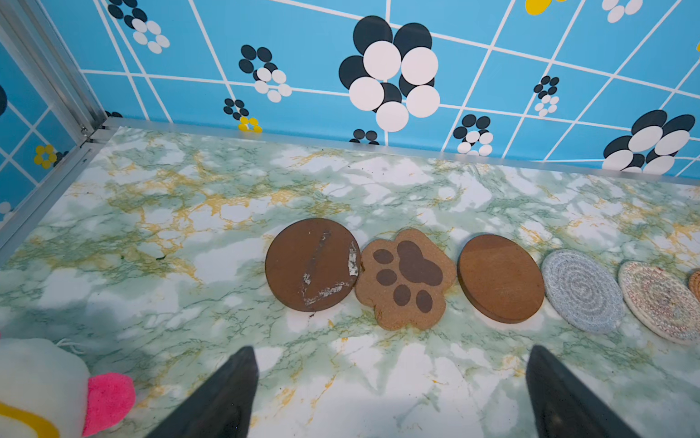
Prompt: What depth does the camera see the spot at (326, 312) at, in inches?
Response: 14.2 in.

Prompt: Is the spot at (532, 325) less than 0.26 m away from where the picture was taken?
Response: No.

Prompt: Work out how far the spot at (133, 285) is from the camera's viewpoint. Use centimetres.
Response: 37.6 cm.

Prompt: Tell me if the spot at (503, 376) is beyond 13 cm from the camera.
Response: Yes.

